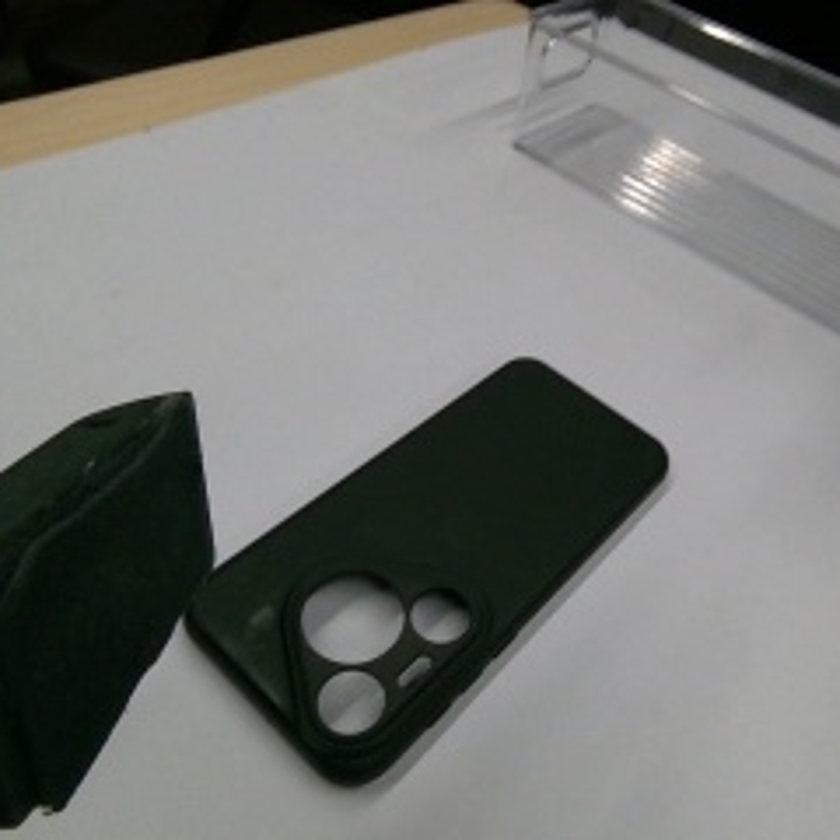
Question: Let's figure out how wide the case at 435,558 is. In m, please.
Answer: Something like 0.075 m.

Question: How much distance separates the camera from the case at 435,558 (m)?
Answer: 0.241 m.

